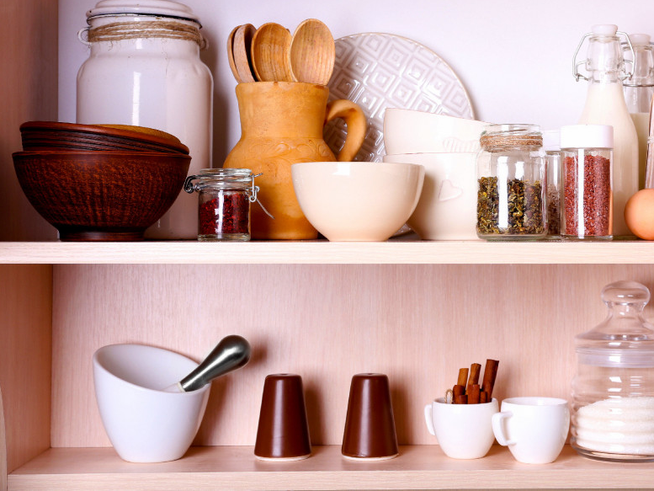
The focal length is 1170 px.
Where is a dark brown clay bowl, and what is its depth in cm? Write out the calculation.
Location: (100, 190)
Edge pixels: (22, 189), (181, 190)
Span in the image = sqrt((181 - 22)^2 + (190 - 189)^2) = 159 px
True span ≈ 13.4 cm
Depth = focal length * true span / span in the image = 1170 * 13.4 / 159 = 98.6 cm
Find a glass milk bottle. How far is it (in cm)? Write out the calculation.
Location: (611, 112)
Edge pixels: (598, 24), (629, 233)
Span in the image = sqrt((629 - 598)^2 + (233 - 24)^2) = 211 px
True span ≈ 19.7 cm
Depth = focal length * true span / span in the image = 1170 * 19.7 / 211 = 109.2 cm
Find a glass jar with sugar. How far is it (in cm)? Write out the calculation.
Location: (626, 385)
Edge pixels: (624, 281), (628, 460)
Span in the image = sqrt((628 - 624)^2 + (460 - 281)^2) = 179 px
True span ≈ 16.9 cm
Depth = focal length * true span / span in the image = 1170 * 16.9 / 179 = 110.5 cm
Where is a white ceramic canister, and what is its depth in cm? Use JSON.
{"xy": [150, 83], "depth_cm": 108.5}
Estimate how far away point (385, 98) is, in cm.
117.8
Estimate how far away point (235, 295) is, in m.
1.164
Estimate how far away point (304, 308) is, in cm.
116.5
